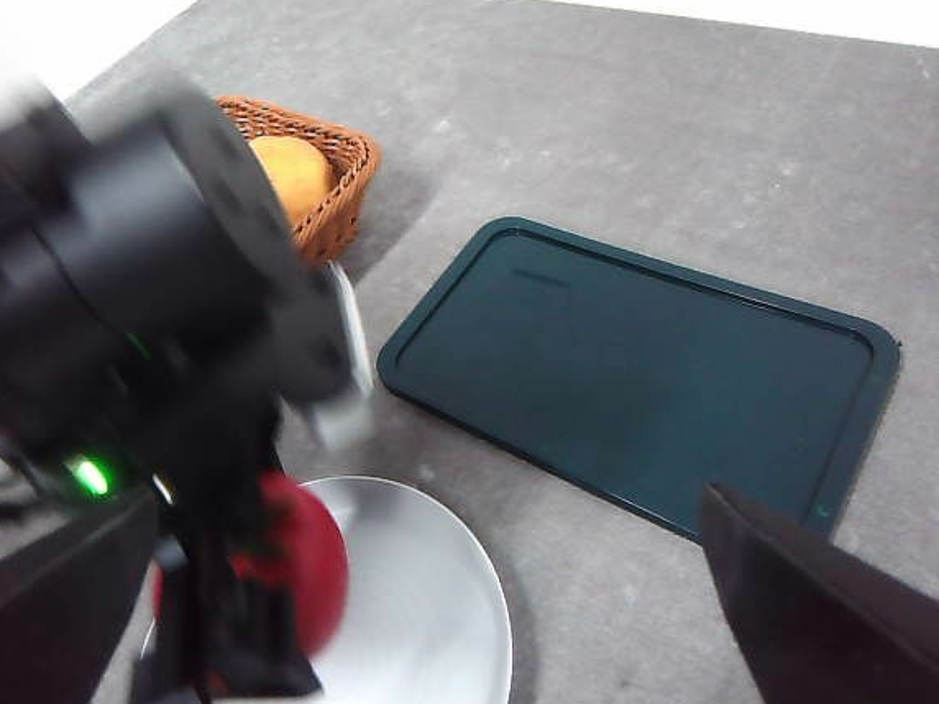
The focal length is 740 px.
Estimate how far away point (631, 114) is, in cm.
57.7
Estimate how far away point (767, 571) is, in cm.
10.0
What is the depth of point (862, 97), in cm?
53.3
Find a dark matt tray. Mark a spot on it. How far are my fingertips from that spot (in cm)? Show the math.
Where the fingertips would meet: at (432, 508), depth: about 12.3 cm
Dark matt tray: at (634, 374), depth: about 42.6 cm
Ahead = object depth - fingertip depth = 42.6 - 12.3 = 30.3 cm
Right of the fingertips: about 11.9 cm
Down from the fingertips: about -0.4 cm
Total distance = sqrt(ahead^2 + right^2 + down^2) = sqrt(30.3^2 + 11.9^2 + (-0.4)^2) = 32.6 cm
